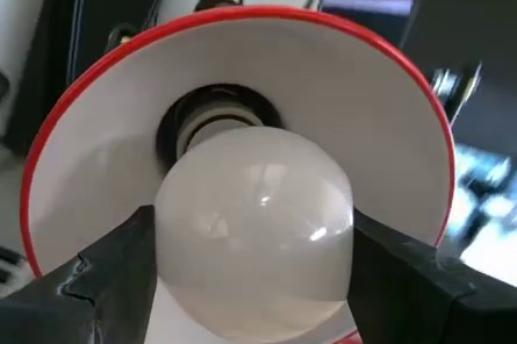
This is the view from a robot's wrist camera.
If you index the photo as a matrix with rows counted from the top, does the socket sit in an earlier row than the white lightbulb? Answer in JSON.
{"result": "yes"}

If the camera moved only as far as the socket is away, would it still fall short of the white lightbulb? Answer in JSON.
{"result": "no"}

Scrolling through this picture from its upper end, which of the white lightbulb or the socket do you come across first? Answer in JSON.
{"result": "the socket"}

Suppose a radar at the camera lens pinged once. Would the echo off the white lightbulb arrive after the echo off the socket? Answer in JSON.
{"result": "no"}

